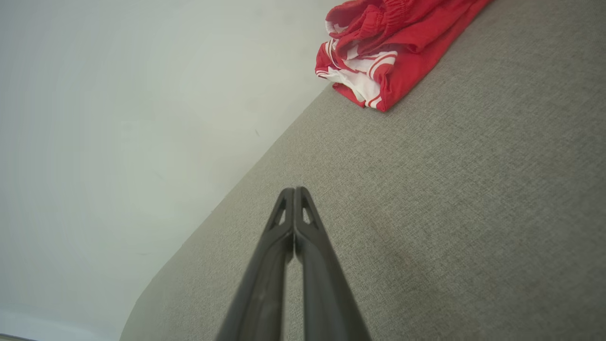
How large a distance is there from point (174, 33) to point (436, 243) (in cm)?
57.0

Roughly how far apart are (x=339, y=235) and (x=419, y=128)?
0.111 metres

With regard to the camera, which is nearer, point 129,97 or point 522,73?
point 522,73

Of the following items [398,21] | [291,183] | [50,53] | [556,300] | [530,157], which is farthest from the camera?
[50,53]

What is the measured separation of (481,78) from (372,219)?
0.138m

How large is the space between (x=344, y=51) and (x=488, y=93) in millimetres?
172

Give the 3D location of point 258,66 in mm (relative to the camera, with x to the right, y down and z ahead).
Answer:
(-97, -268, 507)

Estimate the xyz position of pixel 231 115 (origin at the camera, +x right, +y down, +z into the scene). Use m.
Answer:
(-0.171, -0.175, 0.554)

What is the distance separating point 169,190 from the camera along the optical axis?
0.632 m

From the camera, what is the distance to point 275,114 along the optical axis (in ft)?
1.870

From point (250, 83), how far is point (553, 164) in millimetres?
528

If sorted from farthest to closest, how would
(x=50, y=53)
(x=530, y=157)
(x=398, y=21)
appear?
(x=50, y=53) → (x=398, y=21) → (x=530, y=157)

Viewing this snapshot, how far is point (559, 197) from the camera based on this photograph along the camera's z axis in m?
0.110

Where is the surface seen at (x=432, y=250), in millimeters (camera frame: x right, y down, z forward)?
(78, 38, 140)

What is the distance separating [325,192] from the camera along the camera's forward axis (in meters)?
0.231

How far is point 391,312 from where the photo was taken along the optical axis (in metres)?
0.138

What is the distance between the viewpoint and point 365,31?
0.223m

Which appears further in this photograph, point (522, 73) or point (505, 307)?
point (522, 73)

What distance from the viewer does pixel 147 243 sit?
0.716m

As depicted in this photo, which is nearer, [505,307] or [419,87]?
[505,307]

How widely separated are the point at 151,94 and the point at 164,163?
0.552ft

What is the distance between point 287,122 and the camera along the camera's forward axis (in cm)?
58.4

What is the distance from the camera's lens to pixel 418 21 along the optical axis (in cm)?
21.7
